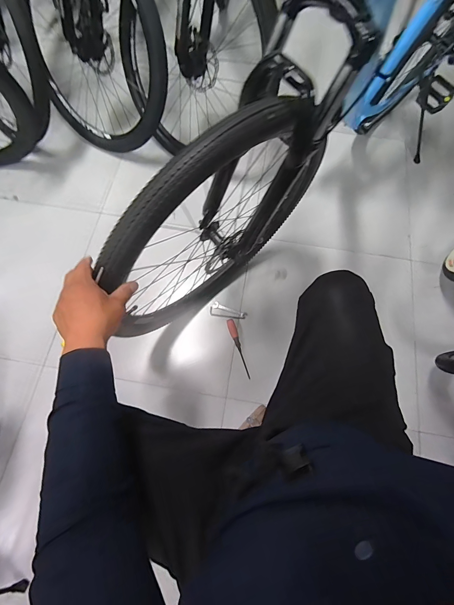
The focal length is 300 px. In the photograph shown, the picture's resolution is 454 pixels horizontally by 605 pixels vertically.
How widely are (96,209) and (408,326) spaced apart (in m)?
1.239

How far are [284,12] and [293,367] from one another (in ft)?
1.822

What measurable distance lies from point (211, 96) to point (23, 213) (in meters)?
0.843

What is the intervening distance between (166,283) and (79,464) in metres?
0.506

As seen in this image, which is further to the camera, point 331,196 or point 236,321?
point 331,196

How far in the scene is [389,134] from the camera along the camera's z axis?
4.378 ft

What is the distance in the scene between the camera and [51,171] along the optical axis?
124.1 cm

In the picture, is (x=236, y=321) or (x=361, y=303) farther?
(x=236, y=321)

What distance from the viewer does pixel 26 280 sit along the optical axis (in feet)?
3.742

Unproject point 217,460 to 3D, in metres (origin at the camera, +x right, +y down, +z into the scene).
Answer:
(-0.015, 0.254, 0.484)

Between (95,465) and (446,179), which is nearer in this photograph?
(95,465)

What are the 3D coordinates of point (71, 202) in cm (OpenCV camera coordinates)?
(-62.5, -40.5, 121.6)

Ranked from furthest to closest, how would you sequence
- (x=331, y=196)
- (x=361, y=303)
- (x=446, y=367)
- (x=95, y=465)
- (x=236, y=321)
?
(x=331, y=196) → (x=236, y=321) → (x=446, y=367) → (x=361, y=303) → (x=95, y=465)

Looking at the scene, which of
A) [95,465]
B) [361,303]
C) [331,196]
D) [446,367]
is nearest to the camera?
[95,465]

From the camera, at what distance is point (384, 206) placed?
1.167 metres

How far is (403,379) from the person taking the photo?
97.3 cm

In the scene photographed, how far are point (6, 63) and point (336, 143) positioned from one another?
130.0 cm

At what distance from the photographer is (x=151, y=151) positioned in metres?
1.257

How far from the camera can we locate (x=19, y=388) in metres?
0.977

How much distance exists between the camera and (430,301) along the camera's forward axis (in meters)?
1.077

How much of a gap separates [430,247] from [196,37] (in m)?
1.129

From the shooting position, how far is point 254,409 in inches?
36.64

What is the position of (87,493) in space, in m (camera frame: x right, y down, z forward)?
(-0.161, 0.220, 0.349)
